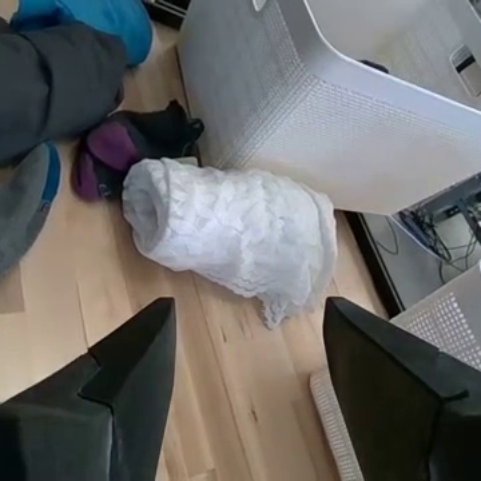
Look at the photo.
Width-wise, the cloth located at (235, 226) comes in at 5 inches.
From the look of it, the bright blue garment is 18 inches from the camera.
Relative to the camera, the cloth located at (235, 226) sits at a depth of 15 inches.
